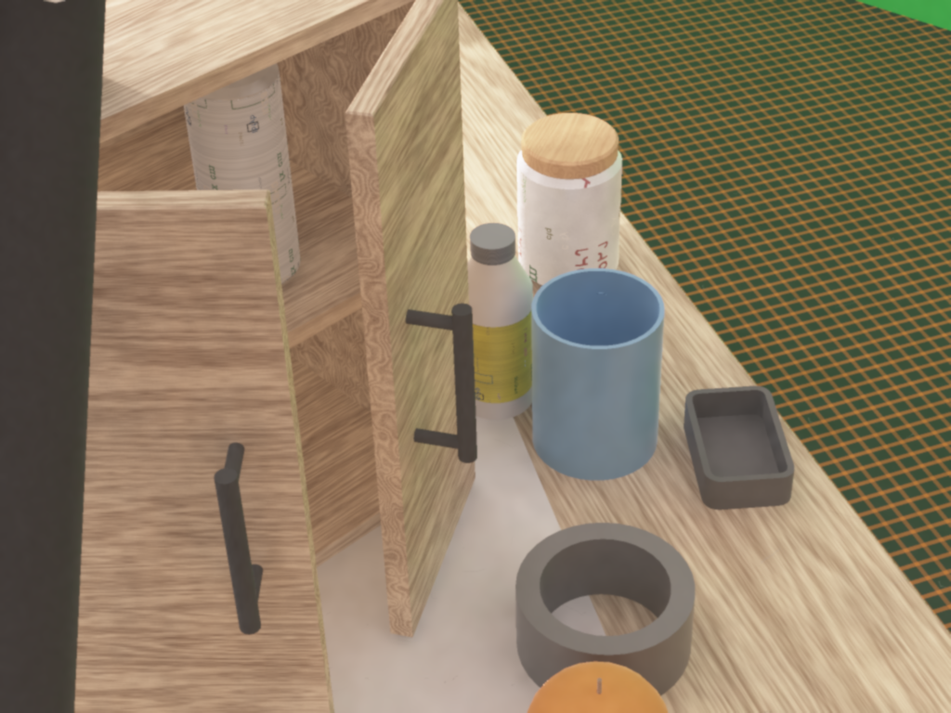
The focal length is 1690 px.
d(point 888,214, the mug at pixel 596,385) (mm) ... 1969
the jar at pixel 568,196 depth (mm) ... 1219
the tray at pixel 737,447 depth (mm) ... 1135
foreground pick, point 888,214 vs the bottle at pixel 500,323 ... bottle at pixel 500,323
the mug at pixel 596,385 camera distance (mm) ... 1066
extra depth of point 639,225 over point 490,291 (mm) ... 1805
